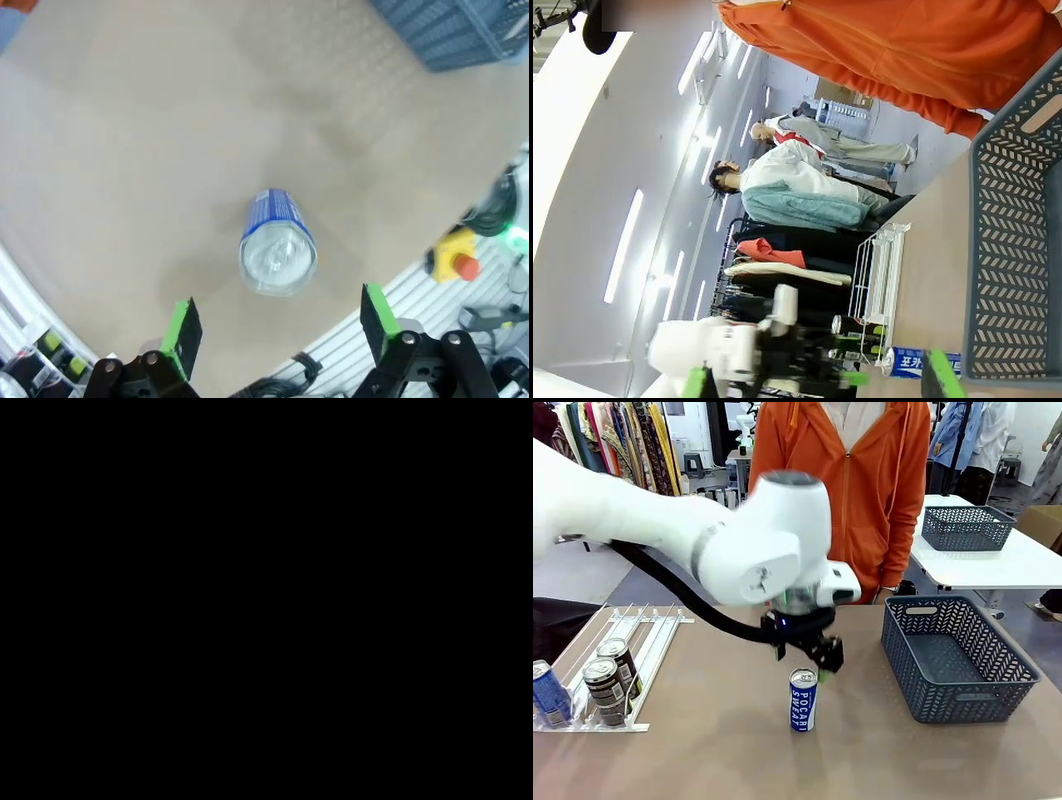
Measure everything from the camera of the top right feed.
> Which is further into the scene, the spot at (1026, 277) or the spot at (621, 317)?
the spot at (621, 317)
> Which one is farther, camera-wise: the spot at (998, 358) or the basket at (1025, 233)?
the basket at (1025, 233)
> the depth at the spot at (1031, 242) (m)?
0.45 meters
